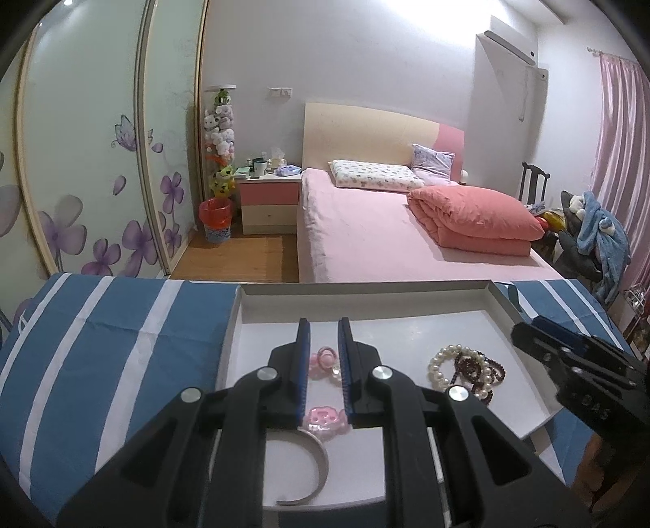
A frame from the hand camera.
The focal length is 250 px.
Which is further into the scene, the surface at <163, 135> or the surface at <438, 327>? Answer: surface at <163, 135>
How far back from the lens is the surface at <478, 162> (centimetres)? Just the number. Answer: 204.7
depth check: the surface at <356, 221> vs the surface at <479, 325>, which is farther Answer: surface at <356, 221>
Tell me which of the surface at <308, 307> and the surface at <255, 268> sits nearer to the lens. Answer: surface at <308, 307>
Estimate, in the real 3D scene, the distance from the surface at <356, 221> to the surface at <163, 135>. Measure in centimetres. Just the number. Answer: 128.7
